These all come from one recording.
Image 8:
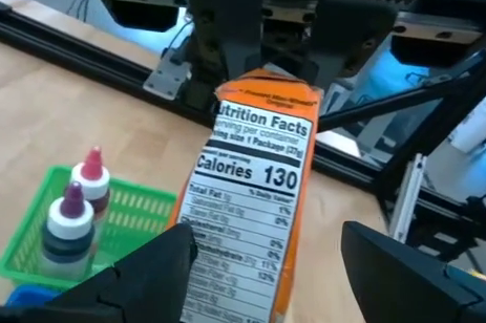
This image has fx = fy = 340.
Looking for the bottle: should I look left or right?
Left.
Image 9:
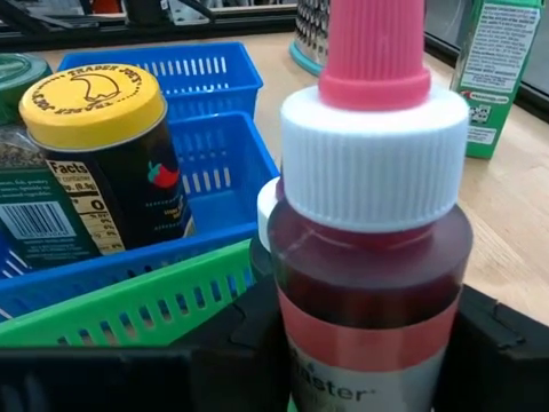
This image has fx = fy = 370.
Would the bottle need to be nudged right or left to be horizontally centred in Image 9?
Left.
